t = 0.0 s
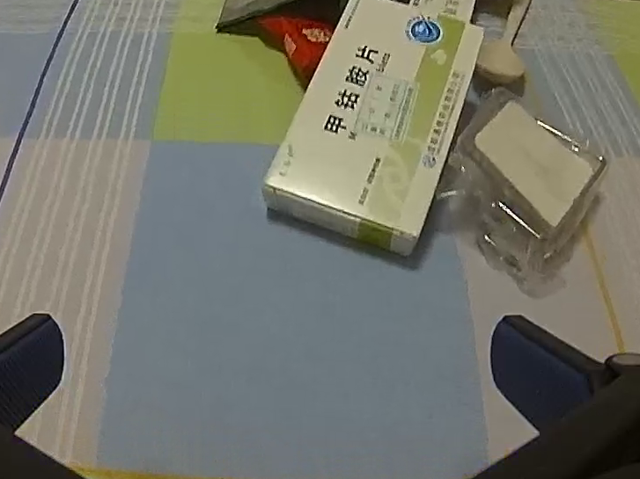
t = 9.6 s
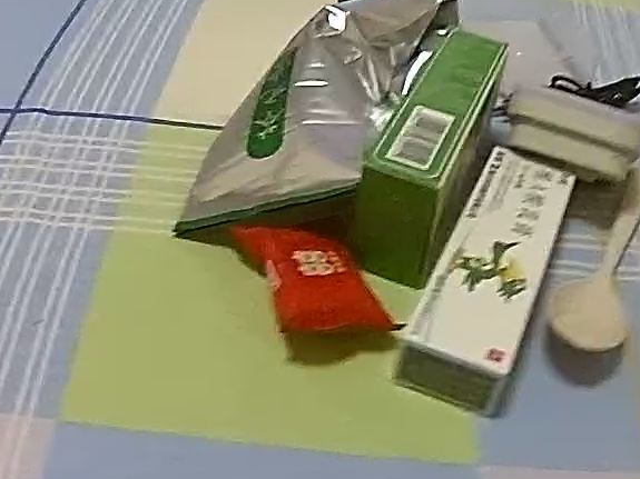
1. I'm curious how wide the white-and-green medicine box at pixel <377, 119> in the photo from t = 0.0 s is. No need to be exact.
Approximately 7 centimeters
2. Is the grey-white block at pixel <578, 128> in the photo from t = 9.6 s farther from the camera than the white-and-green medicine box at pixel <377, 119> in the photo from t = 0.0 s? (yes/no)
Yes
